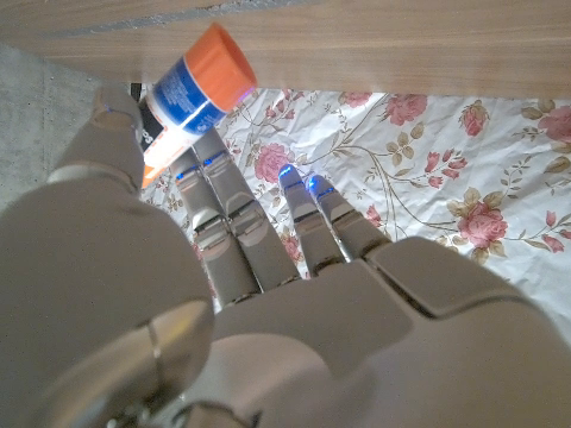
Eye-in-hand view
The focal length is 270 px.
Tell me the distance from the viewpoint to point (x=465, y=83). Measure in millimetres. Its depth is about 367 mm.
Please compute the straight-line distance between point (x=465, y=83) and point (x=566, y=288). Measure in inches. Looks like 10.7 in.
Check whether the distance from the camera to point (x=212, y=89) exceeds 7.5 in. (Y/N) N
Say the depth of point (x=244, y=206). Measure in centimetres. It's about 12.2 cm away.
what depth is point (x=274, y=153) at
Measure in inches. About 22.4 in.
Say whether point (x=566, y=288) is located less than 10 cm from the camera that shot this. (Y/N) N
